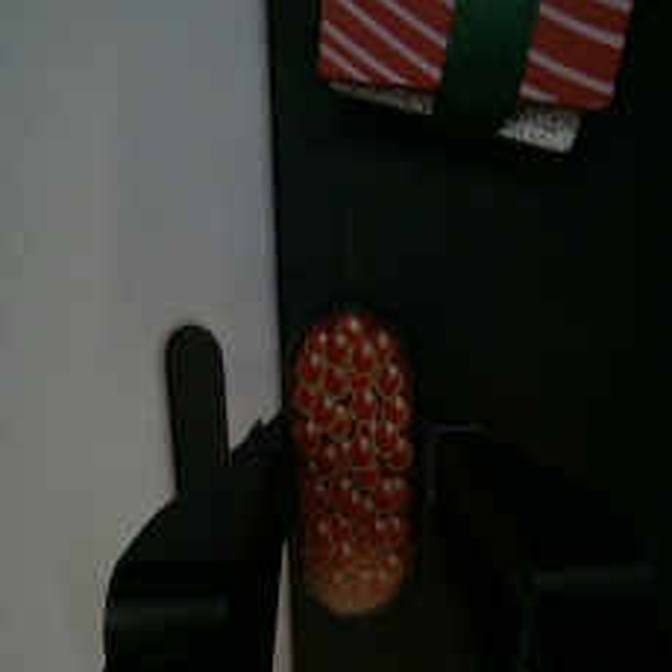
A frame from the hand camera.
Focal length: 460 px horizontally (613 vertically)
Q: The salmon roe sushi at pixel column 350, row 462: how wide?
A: ~3.2 cm.
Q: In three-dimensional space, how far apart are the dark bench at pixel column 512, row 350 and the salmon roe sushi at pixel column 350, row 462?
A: ~8.2 cm.
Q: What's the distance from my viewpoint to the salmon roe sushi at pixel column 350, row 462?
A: ~12.5 cm.
